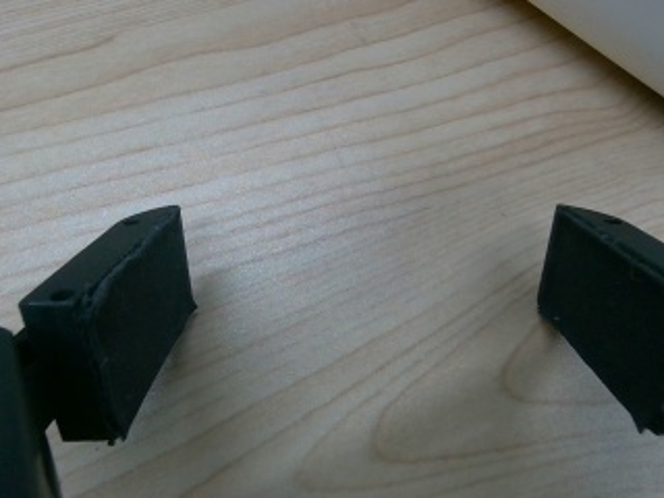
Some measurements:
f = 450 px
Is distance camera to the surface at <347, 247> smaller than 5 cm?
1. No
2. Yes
1
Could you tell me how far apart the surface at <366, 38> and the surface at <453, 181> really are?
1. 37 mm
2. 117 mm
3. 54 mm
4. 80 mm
3
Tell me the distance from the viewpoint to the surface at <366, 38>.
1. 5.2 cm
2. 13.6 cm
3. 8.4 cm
2
